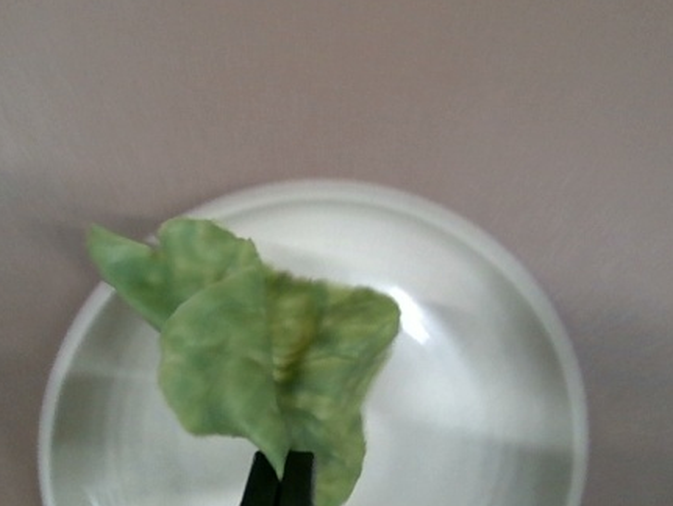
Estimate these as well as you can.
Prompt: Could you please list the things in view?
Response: Green leaf, white dish, dark gripper tips, plain surface

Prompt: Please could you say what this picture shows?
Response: The picture shows a dark gripper holding a green, lettuce-like leaf over a round white dish.

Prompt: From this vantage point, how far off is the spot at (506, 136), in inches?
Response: It's 10.0 in away.

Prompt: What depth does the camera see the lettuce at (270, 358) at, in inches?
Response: Depth: 7.5 in.

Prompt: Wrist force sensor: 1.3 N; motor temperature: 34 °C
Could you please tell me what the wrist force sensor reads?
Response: 1.3 N

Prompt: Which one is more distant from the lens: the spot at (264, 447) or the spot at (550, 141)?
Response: Farther: the spot at (550, 141)

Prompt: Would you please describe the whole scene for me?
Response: A crinkled green leaf that looks like lettuce is held at the tips of a dark gripper. Behind it is a round, shiny white dish resting on a plain pinkish-grey surface. The picture is a little blurry, and the dish is otherwise empty.

